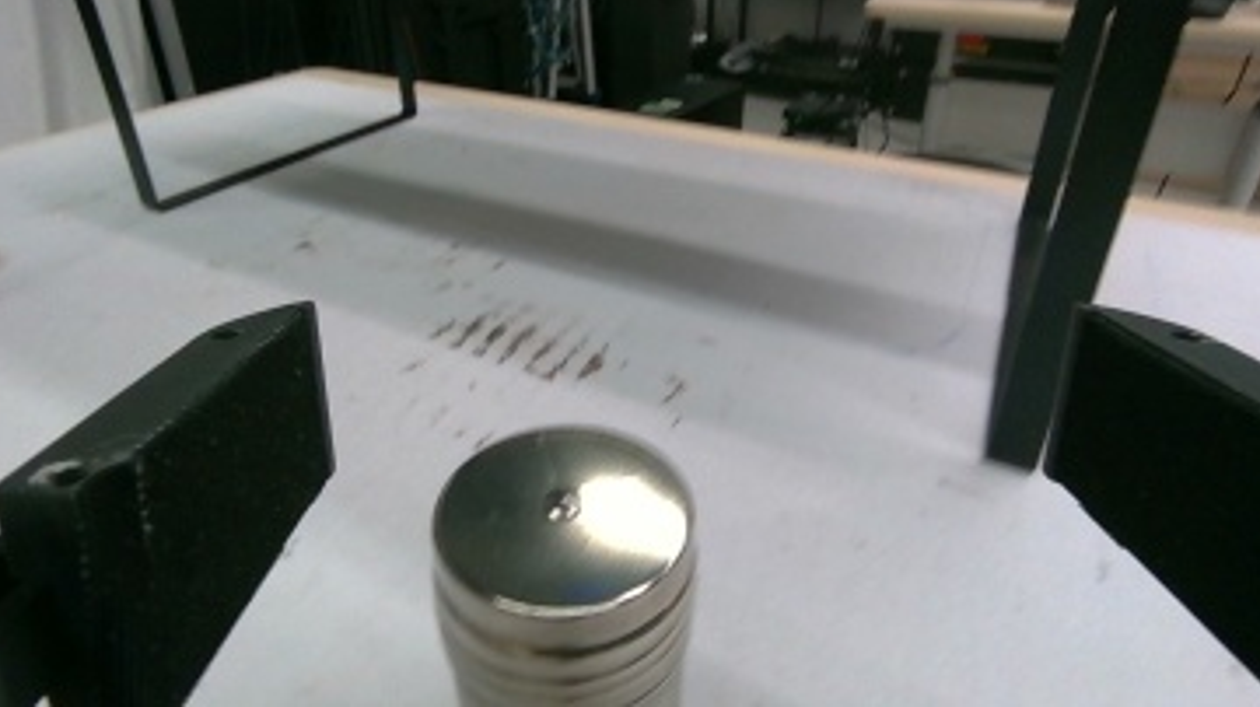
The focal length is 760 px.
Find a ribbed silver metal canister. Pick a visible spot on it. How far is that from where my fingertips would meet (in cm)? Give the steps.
Where the fingertips would meet: at (675, 329), depth ≈ 11.2 cm
Ribbed silver metal canister: at (568, 558), depth ≈ 10.9 cm
Forward = object depth − fingertip depth = 10.9 − 11.2 = -0.3 cm
Right of the fingertips ≈ -1.6 cm
Down from the fingertips ≈ 3.3 cm
Total distance = √(forward² + right² + down²) = √((-0.3)² + (-1.6)² + 3.3²) = 3.7 cm
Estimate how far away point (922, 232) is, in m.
0.39
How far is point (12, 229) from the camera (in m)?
0.40
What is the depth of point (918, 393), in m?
0.27
